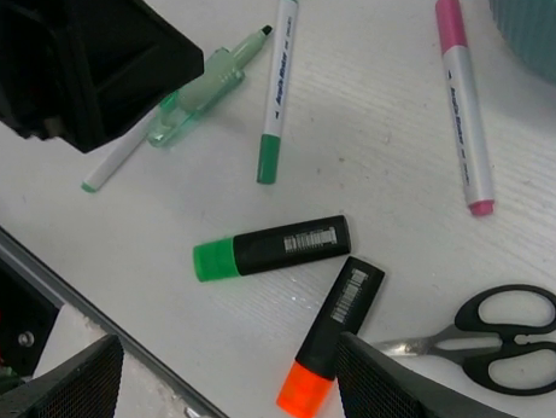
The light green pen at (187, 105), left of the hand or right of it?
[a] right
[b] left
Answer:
b
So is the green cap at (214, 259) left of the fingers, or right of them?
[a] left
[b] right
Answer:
a
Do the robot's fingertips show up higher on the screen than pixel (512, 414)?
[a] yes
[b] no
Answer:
a
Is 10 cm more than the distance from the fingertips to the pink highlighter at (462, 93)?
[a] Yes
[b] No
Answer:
b
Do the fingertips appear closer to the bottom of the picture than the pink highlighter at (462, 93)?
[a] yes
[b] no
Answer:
a
